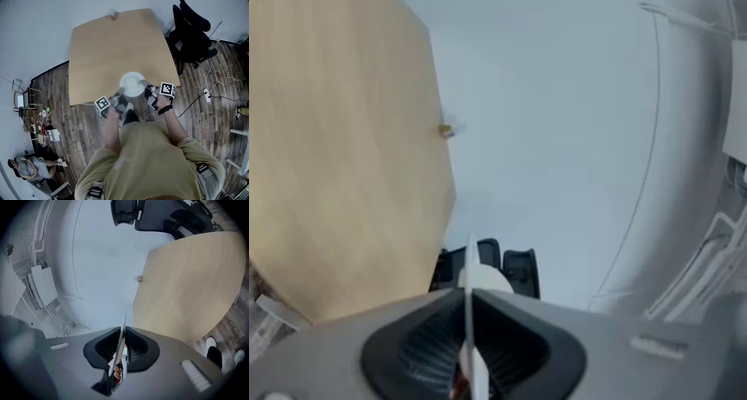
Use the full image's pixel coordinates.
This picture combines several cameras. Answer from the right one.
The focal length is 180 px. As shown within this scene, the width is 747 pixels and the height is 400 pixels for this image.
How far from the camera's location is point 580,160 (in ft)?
3.882

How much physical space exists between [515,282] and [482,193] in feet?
1.938

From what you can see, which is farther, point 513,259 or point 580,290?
point 580,290

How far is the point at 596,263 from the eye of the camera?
5.595ft

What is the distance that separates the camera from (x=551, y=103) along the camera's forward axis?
3.265 feet

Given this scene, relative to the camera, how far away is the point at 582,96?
99.9 centimetres

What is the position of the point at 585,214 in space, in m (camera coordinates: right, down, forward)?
(0.679, 0.104, 1.387)

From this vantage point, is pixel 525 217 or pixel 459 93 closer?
pixel 459 93

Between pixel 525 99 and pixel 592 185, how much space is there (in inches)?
30.20

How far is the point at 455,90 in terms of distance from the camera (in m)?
0.883

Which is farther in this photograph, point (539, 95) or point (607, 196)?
point (607, 196)

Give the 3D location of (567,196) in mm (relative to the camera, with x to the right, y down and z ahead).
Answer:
(495, -22, 1293)

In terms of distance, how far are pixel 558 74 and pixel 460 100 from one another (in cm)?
58.2

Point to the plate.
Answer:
(471,344)

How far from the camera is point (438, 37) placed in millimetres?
738

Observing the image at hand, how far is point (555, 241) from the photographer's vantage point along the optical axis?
1.469 meters

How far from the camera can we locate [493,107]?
37.75 inches

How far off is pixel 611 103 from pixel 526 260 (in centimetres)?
110.1
